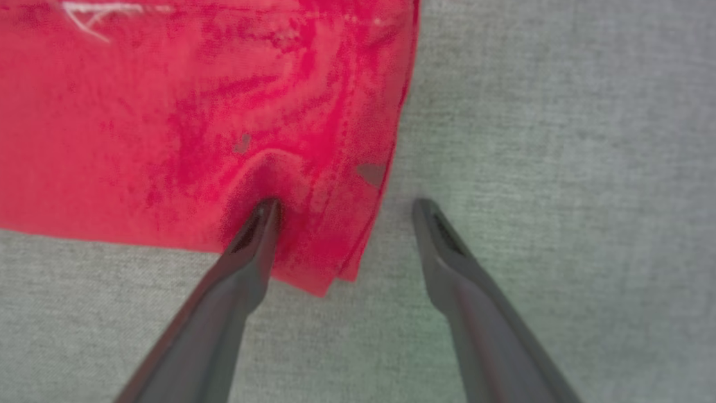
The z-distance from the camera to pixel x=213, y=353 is 63mm.
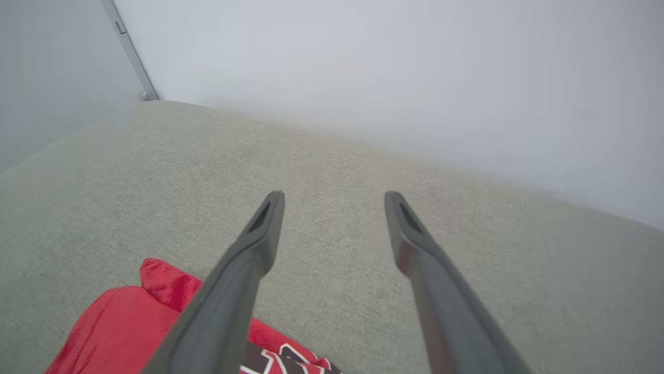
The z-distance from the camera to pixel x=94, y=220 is 307mm.
